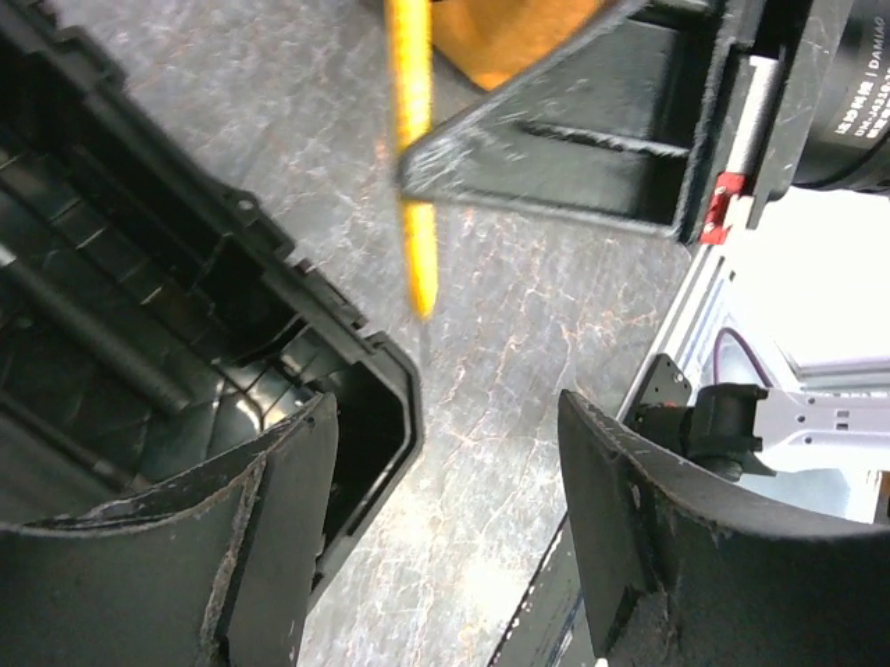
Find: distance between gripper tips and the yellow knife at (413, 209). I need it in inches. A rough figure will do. Estimated at 2in.
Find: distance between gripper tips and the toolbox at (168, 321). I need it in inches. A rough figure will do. Estimated at 11in.
